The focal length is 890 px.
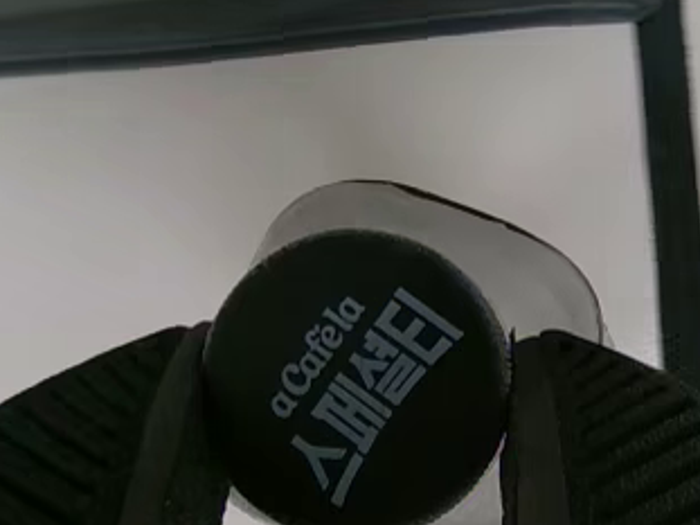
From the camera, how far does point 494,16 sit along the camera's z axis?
32.3 cm

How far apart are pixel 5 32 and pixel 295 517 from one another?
273mm

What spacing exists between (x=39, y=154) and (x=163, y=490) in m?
0.281

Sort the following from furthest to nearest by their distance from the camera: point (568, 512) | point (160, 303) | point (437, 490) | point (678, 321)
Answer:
point (160, 303), point (678, 321), point (437, 490), point (568, 512)

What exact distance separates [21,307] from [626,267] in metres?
0.220

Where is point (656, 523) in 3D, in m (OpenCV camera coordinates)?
(0.028, 0.024, 0.077)

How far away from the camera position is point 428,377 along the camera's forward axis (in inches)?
4.08

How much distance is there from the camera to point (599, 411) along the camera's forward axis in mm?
96

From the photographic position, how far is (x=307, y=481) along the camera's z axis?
10.5cm

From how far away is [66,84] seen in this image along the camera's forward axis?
0.348 meters

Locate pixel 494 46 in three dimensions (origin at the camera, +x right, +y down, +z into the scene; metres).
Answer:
(0.054, -0.081, 0.330)

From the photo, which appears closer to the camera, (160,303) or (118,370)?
(118,370)

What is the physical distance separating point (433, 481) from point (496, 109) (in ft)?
0.791

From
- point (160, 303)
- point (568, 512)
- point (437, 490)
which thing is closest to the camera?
point (568, 512)

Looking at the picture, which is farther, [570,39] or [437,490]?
[570,39]

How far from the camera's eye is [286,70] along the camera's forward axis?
338 mm

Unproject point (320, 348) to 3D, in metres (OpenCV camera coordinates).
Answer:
(-0.003, 0.010, 0.106)

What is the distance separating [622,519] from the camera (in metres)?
0.078

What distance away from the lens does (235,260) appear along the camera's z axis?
0.326 m

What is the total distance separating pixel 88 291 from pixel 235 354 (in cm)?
23.7

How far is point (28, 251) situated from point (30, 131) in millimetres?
46

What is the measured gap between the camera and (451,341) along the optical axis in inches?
4.08

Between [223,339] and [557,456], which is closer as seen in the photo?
[557,456]
